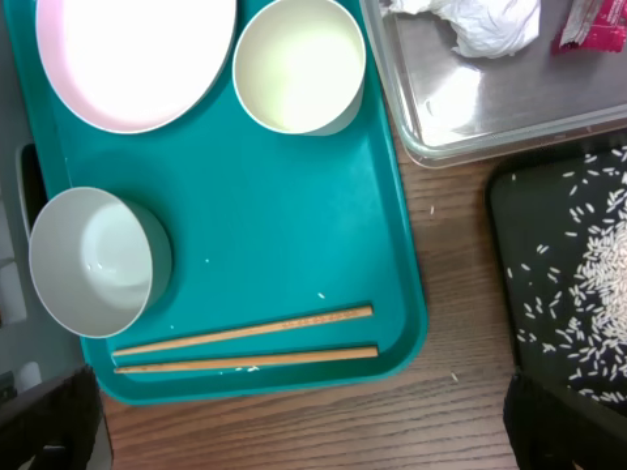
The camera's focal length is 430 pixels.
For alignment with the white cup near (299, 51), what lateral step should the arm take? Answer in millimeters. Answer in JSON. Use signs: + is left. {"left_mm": 2}
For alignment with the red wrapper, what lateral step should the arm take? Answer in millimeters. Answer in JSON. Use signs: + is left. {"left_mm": -160}
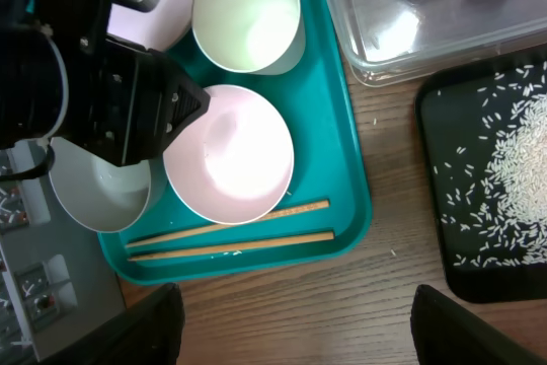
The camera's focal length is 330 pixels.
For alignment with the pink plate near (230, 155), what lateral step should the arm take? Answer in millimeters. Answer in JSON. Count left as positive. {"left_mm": 66}
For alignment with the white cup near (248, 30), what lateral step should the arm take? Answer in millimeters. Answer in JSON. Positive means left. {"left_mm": 35}
